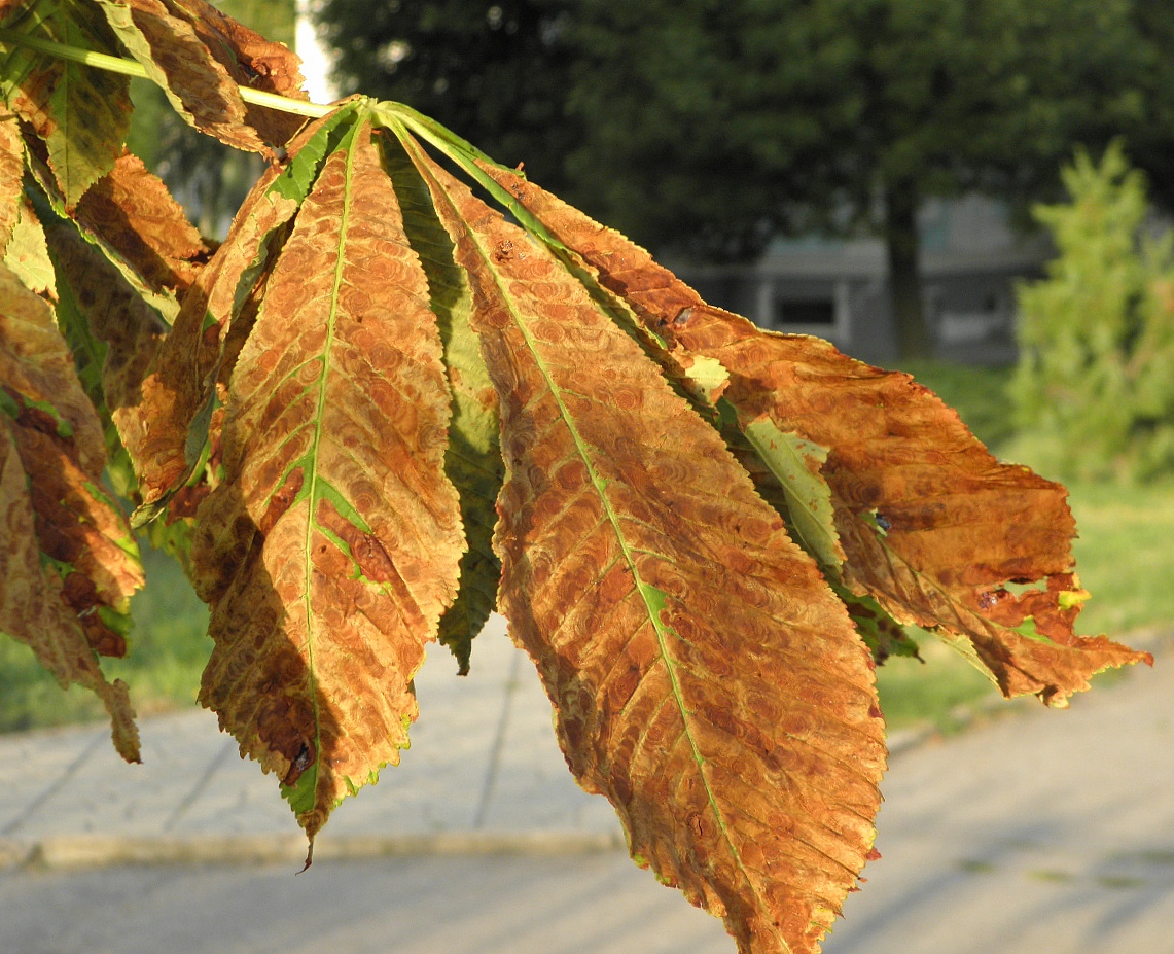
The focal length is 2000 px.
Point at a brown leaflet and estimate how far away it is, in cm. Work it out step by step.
Pixel: (333, 500)
Edge pixels: (310, 836), (363, 125)
Apparent size = sqrt((363 - 310)**2 + (836 - 125)**2) = 713 px
Real size ~ 15.5 cm
Distance from the camera = focal length * real size / apparent size = 2000 * 15.5 / 713 = 43.5 cm
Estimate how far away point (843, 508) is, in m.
0.434
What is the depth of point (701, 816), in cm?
43.0
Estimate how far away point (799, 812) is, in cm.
43.0
